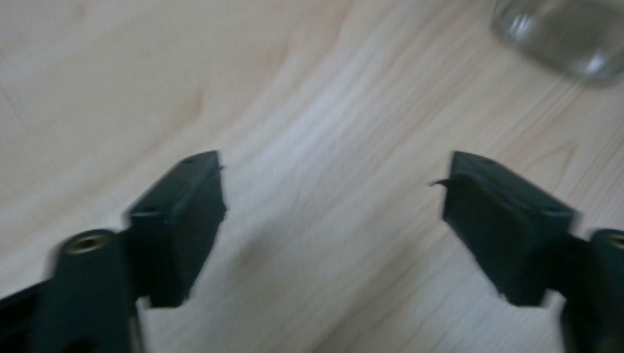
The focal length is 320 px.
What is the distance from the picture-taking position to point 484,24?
0.173 metres

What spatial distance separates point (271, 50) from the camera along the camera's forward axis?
16.2cm

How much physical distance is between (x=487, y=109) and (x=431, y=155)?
0.039 meters

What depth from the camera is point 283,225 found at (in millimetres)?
119

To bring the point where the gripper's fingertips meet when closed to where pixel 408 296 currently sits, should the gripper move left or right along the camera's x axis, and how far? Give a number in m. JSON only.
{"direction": "right", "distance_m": 0.023}

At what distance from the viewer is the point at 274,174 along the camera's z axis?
0.129m

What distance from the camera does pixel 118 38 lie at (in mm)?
165

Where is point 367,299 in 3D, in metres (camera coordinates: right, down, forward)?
(0.019, 0.042, 0.108)

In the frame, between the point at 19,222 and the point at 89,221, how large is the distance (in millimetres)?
26

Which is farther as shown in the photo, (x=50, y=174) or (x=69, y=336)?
(x=50, y=174)

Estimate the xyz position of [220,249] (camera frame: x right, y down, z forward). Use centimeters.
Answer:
(-3.3, 2.7, 11.5)

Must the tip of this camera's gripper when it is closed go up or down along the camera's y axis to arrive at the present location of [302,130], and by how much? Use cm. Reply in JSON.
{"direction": "up", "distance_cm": 2.7}

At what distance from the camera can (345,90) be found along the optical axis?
0.150 metres

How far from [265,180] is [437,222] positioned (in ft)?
0.225

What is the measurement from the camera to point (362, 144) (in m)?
0.136

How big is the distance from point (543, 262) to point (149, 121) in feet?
0.486

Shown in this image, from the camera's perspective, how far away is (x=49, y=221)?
0.120 m

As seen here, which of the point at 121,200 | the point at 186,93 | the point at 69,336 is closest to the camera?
the point at 69,336

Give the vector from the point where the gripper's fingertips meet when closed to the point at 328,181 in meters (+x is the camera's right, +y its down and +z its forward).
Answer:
(-0.003, -0.004, 0.015)

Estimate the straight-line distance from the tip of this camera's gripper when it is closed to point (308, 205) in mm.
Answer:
16

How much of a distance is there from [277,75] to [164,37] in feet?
0.219

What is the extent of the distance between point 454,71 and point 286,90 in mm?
83

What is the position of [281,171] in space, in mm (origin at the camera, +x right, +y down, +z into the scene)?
(-12, -2, 130)

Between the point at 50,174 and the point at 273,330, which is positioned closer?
the point at 273,330

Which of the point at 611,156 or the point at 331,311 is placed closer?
the point at 331,311

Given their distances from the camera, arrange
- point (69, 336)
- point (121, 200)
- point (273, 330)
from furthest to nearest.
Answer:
point (121, 200) → point (273, 330) → point (69, 336)

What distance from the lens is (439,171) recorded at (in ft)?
0.428
